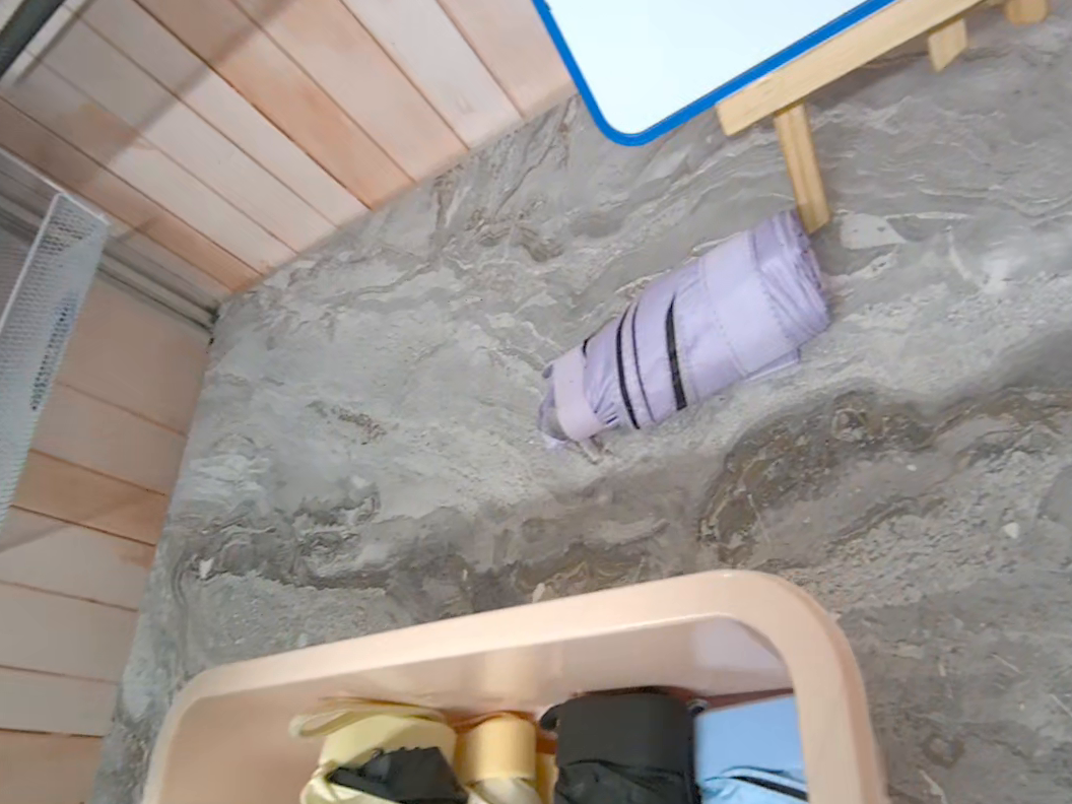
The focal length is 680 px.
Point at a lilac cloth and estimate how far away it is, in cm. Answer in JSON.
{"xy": [720, 322], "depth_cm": 34.0}
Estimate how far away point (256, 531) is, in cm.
59.1
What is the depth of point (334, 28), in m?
0.549
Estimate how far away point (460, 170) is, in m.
0.598
